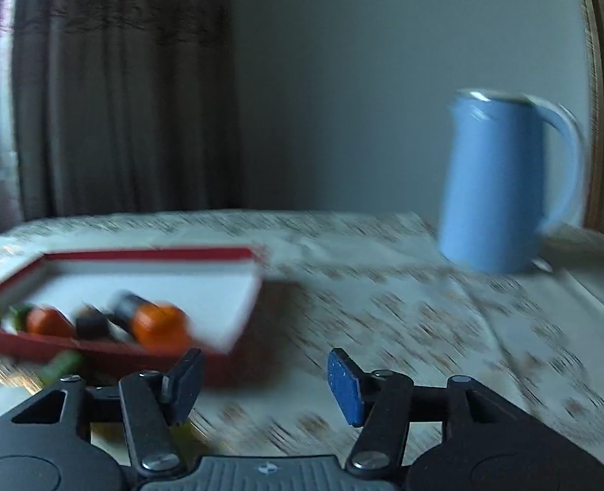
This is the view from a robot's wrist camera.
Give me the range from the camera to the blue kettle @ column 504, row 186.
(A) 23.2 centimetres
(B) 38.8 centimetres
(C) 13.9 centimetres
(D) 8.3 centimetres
B
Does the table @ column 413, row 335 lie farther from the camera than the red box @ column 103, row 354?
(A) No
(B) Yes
B
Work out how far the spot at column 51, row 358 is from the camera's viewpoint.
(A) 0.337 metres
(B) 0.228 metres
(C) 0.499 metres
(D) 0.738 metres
B
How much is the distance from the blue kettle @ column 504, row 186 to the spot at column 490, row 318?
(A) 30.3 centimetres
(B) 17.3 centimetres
B
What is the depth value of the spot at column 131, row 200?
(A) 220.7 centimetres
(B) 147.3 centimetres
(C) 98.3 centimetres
C
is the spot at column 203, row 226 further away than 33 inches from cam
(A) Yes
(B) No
B
